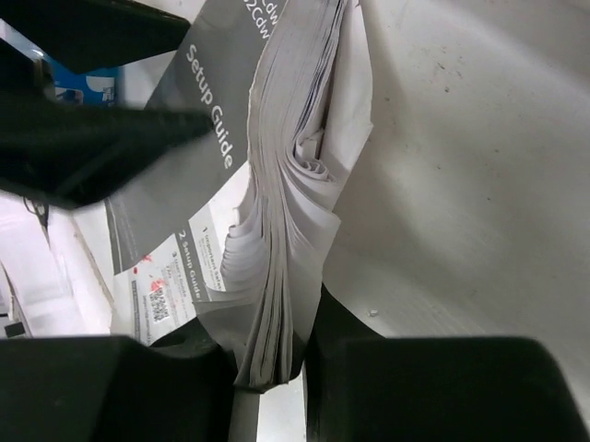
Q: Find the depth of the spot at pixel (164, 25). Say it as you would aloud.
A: Eight inches
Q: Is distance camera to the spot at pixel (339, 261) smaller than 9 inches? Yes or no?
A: Yes
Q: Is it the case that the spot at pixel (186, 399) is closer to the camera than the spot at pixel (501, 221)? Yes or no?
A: Yes
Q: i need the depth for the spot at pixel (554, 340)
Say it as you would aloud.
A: Four inches
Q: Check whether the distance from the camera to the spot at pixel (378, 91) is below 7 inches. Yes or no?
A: Yes
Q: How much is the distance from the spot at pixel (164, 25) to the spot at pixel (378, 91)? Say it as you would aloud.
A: Five inches
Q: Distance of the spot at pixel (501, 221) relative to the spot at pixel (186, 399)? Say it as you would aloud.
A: Four inches
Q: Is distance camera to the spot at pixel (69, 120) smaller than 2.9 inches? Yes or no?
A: No
